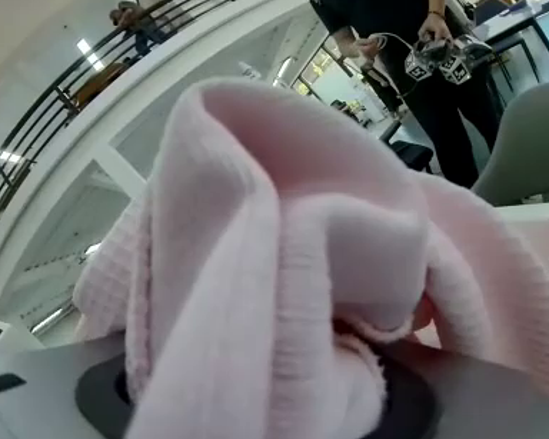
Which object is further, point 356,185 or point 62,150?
point 62,150

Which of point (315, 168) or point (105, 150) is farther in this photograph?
point (105, 150)

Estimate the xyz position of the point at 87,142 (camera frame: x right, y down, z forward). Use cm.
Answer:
(-198.5, -83.5, 175.7)

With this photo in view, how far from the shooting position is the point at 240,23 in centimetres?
218.3

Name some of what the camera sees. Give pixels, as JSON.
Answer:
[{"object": "clothes", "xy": [270, 299]}]

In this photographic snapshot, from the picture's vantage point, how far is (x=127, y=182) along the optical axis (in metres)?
1.951

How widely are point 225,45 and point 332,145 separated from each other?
3.005 m

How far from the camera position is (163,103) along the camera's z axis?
7.303 ft

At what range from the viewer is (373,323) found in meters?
0.078

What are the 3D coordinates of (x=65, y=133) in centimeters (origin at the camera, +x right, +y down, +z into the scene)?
(-221.1, -92.3, 160.0)

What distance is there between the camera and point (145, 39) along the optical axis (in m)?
2.015

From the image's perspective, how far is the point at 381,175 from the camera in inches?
3.08

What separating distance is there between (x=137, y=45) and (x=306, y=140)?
135.49 inches

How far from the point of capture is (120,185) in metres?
1.930

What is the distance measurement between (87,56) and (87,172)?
1.701 meters

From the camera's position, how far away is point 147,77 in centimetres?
190.5

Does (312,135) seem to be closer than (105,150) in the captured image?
Yes

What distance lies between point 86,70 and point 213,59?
1.758m
